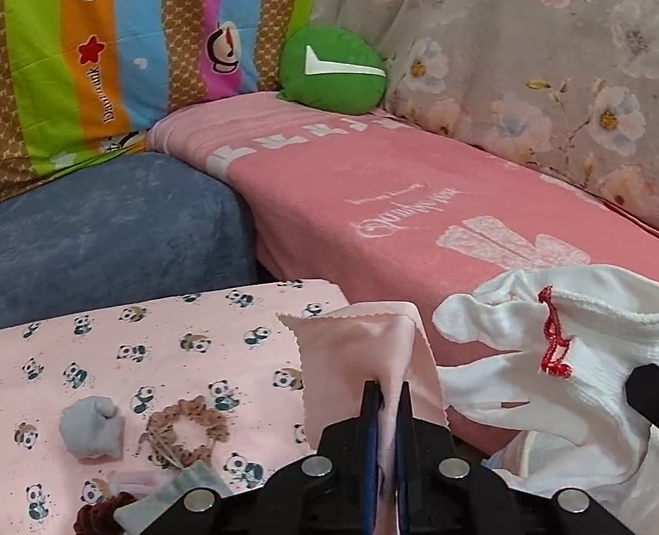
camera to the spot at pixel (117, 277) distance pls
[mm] 567 mm
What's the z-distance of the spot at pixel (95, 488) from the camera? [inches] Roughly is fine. 10 in
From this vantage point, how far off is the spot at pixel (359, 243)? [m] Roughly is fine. 0.53 m
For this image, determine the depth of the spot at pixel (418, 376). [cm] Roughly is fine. 12 cm
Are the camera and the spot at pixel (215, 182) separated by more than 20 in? Yes
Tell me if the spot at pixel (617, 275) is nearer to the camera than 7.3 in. Yes
